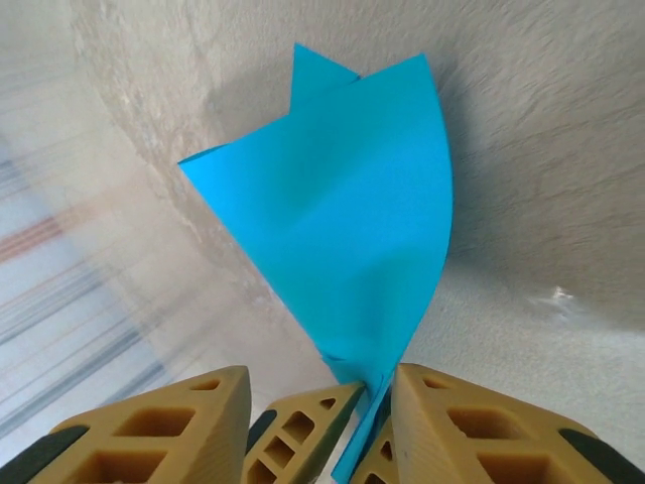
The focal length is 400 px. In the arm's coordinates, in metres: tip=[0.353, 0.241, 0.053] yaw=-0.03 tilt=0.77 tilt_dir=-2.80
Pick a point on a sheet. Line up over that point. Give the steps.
Sheet: pixel (343, 232)
Spot straight below the gripper: (409, 295)
Offset right in the image ~ -0.024 m
Offset up in the image ~ 0.010 m
Image right, in the arm's axes = (cos(yaw), sin(yaw)) = (cos(-0.03), sin(-0.03)) = (1.000, -0.030)
Image up, in the arm's axes = (-sin(yaw), cos(yaw)) = (0.030, 1.000)
Move = offset right * image right + offset up * image up = -0.024 * (1.000, -0.030) + 0.010 * (0.030, 1.000) = (-0.024, 0.011) m
Goal = tip + move = (0.353, 0.241) + (-0.024, 0.011) = (0.329, 0.252) m
Length of the move = sqrt((-0.024)**2 + 0.011**2) = 0.026 m
Already lined up (within 0.02 m)? 0.026 >= 0.02, so no
